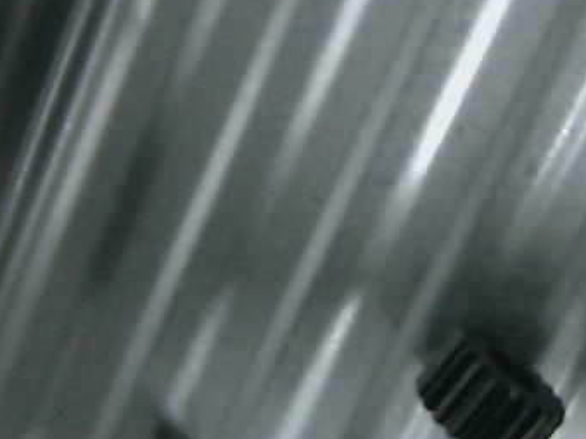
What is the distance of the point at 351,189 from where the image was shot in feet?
0.435

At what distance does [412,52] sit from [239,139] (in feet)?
0.103

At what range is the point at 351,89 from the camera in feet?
0.421

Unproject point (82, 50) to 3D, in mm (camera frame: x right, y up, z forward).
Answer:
(-34, 27, 132)

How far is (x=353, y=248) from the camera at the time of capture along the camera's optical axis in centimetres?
13.5

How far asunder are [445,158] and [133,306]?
0.059 m

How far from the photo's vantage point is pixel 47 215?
0.458 ft

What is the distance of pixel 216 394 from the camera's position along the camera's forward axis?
14.5 centimetres

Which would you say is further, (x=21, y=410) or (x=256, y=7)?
(x=21, y=410)

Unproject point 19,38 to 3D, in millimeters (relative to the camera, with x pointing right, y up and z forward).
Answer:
(-43, 29, 132)

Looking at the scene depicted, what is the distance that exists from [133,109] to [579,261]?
0.078 meters

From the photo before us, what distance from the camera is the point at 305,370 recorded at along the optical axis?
0.142 metres

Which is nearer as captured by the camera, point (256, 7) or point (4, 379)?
point (256, 7)

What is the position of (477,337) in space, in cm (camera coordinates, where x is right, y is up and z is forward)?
(3.0, -1.9, 12.8)

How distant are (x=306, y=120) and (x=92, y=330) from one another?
0.174 ft

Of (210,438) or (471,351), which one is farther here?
(210,438)

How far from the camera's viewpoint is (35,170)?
13.8 cm

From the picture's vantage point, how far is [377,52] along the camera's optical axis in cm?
12.6

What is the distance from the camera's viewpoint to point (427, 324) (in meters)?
0.137

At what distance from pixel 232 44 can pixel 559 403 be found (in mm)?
77

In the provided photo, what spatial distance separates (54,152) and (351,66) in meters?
0.051
